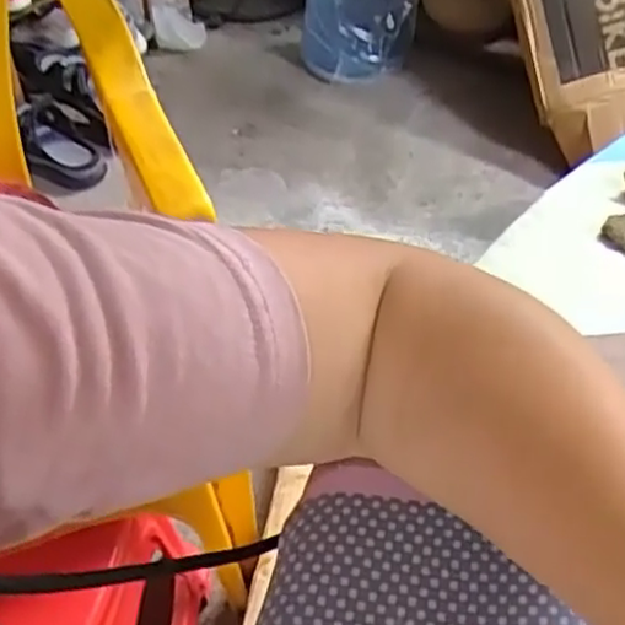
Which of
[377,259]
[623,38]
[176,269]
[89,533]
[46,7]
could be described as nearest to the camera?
[176,269]

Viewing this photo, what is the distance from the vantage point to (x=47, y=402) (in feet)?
0.746

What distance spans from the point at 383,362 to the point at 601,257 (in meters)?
0.188

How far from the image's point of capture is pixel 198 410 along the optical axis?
0.249 m

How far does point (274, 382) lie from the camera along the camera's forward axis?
0.260 metres

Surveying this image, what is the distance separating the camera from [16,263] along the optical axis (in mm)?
230

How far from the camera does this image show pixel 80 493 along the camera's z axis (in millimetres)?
251

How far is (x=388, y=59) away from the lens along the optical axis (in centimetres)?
249.5

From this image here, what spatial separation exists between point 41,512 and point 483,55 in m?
2.444

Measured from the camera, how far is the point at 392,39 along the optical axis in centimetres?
240.0

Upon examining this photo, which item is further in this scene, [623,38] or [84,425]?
[623,38]

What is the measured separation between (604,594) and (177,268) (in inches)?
6.00

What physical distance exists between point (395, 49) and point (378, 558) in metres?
2.330

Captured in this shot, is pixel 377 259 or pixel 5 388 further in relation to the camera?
pixel 377 259

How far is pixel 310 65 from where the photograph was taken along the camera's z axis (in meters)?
2.446

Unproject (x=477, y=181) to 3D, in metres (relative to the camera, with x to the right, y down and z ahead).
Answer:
(0.394, -0.314, 2.007)

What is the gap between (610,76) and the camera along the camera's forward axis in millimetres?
1843

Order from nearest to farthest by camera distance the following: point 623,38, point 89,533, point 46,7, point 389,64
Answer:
point 89,533
point 623,38
point 46,7
point 389,64

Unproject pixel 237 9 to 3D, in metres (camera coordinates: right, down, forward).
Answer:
(-0.238, -0.978, 2.805)

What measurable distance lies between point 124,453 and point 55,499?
28mm

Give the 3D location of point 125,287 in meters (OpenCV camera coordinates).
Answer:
(-0.053, -0.007, 0.246)

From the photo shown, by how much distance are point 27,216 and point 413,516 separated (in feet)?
0.534

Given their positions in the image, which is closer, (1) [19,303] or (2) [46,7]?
(1) [19,303]
